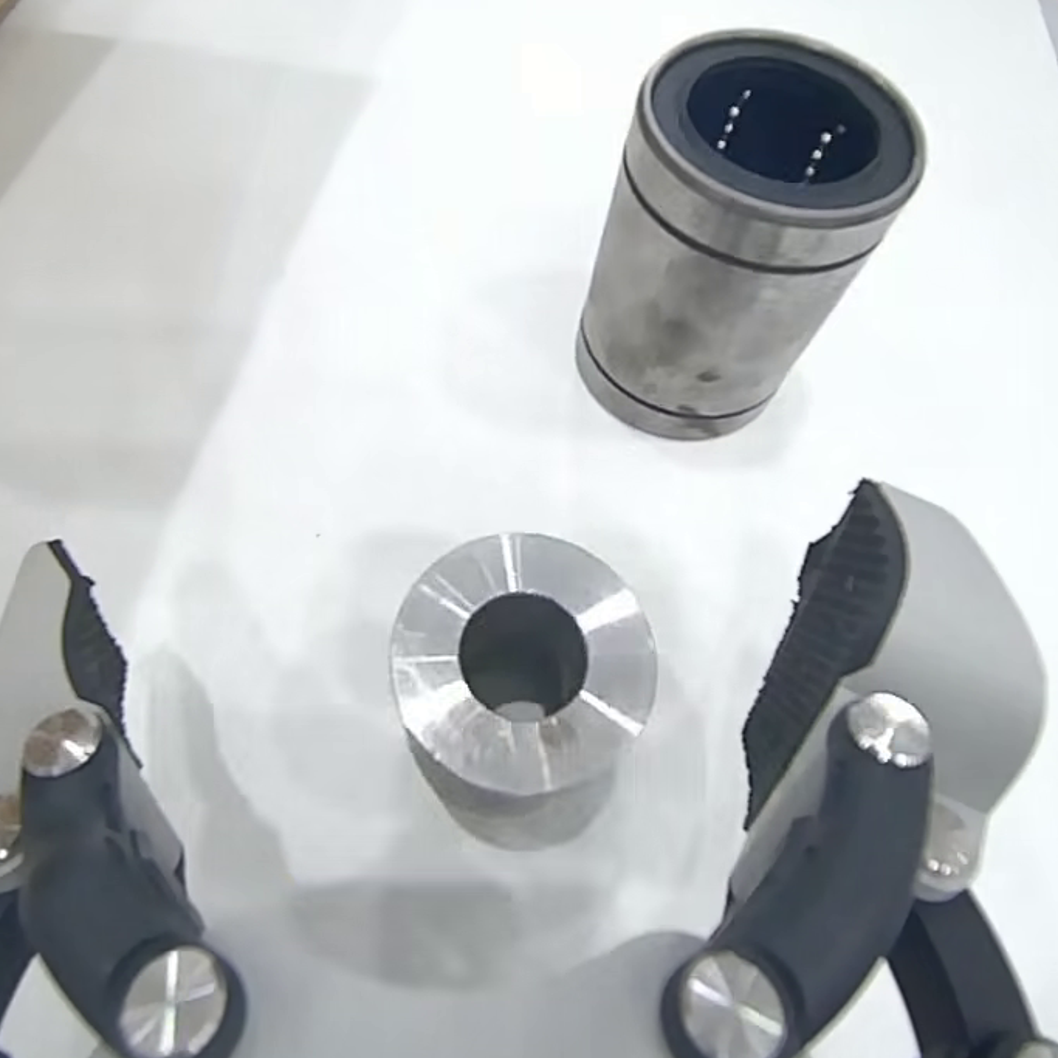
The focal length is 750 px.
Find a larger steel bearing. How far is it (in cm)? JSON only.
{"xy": [753, 231], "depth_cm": 12.0}
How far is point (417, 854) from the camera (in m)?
0.14
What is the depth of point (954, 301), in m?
0.20
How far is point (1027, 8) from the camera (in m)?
0.27
